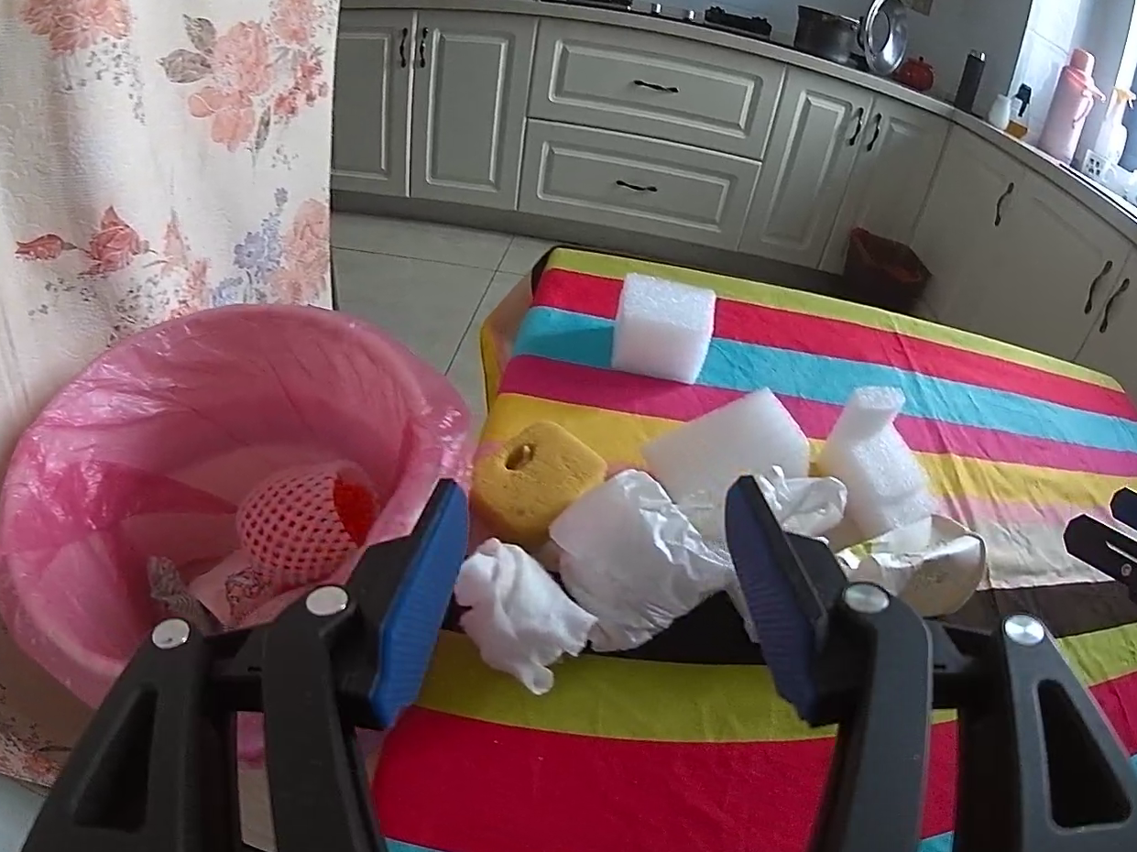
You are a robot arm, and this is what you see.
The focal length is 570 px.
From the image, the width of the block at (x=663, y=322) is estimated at 6.8 cm.
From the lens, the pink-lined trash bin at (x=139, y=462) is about 27.2 cm away.
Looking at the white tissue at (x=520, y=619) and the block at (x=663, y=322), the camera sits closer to the white tissue.
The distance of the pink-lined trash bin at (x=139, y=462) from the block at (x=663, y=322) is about 37.4 cm.
